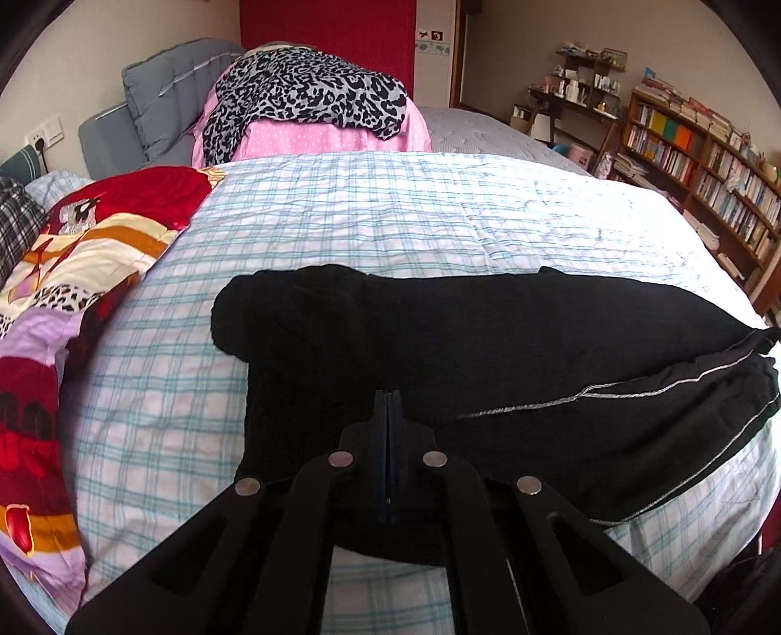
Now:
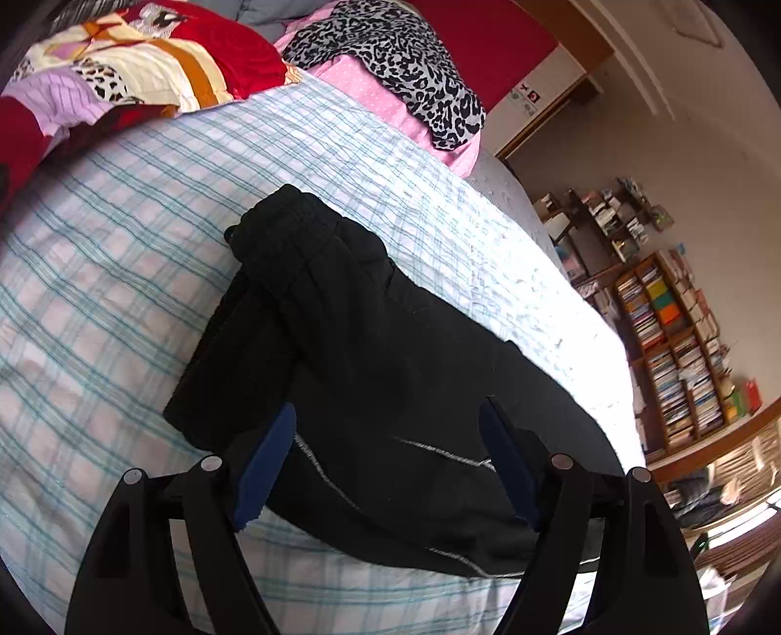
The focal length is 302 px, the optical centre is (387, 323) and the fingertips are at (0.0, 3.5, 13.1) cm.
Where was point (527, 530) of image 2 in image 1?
[651, 448]
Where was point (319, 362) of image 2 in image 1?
[339, 395]
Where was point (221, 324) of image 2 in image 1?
[249, 413]
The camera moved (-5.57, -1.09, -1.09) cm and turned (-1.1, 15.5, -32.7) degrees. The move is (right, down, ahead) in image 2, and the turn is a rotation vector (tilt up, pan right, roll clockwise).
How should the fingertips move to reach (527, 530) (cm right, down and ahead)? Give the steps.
In image 1: (651, 448)
Lens distortion: too large to triangulate
Depth ≈ 22.8 cm
Right of the camera ≈ 14.2 cm
Down from the camera ≈ 21.0 cm
From the fingertips = (right, down, depth) - fingertips = (14.2, 21.0, 22.8) - (0.0, 3.5, 13.1) = (14.2, 17.5, 9.7) cm
Between the fingers? no
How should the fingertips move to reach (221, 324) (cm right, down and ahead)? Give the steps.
In image 1: (249, 413)
Lens distortion: large, but it has little effect on this depth
Without the rotation = (249, 413) rotated by (1.1, -15.5, 32.7) degrees = (104, 292)
Disparity in x = 104 - 221 = -117 px
Pixels from centre = 104 - 387 = -283 px
Depth = (focal length * move right - pixels from centre * move ahead) / disparity = (302 * (-5.57) - (-283) * (-1.09)) / (-117) = (-1682.14 - 308.47) / (-117) = -1990.61 / (-117) = 17.0 cm
Right of the camera ≈ -10.5 cm
Down from the camera ≈ 0.1 cm
From the fingertips = (right, down, depth) - fingertips = (-10.5, 0.1, 17.0) - (0.0, 3.5, 13.1) = (-10.5, -3.4, 3.9) cm
Between the fingers? no
